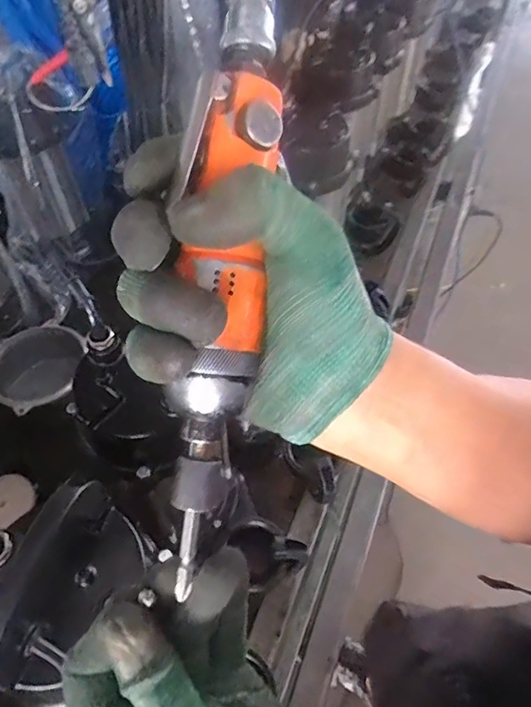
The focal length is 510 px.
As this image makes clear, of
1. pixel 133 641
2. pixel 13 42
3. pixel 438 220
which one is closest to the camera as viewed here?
pixel 133 641

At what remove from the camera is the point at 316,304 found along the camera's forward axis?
19.9 centimetres

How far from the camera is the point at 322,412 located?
0.759 feet

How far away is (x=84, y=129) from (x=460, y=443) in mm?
776

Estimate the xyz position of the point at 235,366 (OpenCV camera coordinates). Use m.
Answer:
(-0.012, 0.005, 0.201)

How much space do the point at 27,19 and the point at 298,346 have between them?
79.4cm

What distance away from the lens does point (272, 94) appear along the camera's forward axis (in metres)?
0.207

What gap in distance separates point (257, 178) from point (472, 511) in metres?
0.239

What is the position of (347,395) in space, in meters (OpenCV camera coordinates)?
(0.036, 0.018, 0.228)

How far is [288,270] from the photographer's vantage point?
0.197 metres

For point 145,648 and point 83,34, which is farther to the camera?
point 83,34

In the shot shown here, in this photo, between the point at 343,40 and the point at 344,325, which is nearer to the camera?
the point at 344,325

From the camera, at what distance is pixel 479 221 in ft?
4.747

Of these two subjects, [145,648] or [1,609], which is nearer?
[145,648]

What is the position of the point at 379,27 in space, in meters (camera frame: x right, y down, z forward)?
(0.189, -0.543, 0.827)

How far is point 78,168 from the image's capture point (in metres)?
0.829

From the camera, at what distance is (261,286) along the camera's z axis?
205 millimetres

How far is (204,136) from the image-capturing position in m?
0.199

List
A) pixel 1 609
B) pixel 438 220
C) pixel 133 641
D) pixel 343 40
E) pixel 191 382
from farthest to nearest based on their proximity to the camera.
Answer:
pixel 438 220 → pixel 343 40 → pixel 1 609 → pixel 133 641 → pixel 191 382

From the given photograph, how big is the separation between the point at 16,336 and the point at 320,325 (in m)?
0.702

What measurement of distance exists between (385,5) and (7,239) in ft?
2.685

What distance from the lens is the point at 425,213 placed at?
4.599ft

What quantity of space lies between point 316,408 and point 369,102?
746mm
